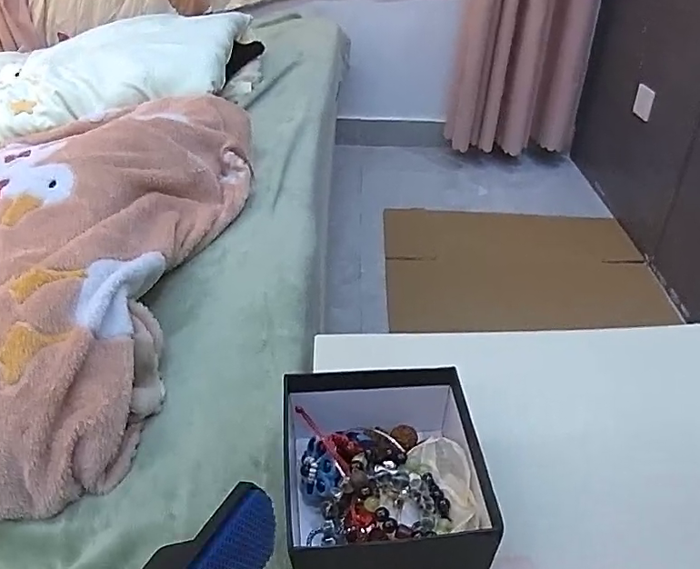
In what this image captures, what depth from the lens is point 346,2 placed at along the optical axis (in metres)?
1.612

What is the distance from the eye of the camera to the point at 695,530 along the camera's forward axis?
11.08 inches

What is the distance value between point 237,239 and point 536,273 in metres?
0.906

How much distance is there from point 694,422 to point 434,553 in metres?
0.247

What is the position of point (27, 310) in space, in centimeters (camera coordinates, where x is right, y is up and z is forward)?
(-23.2, -1.2, 35.0)

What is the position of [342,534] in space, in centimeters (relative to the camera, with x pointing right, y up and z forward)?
(-0.9, -12.8, 27.2)

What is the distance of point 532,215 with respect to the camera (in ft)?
4.975

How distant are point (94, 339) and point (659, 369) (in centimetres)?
43.6

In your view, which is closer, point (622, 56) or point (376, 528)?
point (376, 528)

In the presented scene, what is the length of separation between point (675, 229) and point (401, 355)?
106.6 centimetres

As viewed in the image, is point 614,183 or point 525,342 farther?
point 614,183

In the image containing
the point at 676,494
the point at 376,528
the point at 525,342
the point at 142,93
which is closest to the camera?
the point at 376,528

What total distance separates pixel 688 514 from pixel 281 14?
67.06 inches

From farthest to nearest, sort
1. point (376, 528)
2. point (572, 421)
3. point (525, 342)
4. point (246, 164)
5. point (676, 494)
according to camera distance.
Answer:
point (246, 164), point (525, 342), point (572, 421), point (676, 494), point (376, 528)

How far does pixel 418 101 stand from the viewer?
1.812 metres

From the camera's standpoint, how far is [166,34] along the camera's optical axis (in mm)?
899

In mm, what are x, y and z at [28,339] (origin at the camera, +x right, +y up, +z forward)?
(-222, -31, 335)

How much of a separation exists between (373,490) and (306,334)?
209mm

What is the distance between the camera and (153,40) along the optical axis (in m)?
0.878

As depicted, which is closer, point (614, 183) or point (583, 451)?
point (583, 451)

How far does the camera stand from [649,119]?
1.293 m

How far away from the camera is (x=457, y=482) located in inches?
11.59

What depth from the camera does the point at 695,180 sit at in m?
1.092
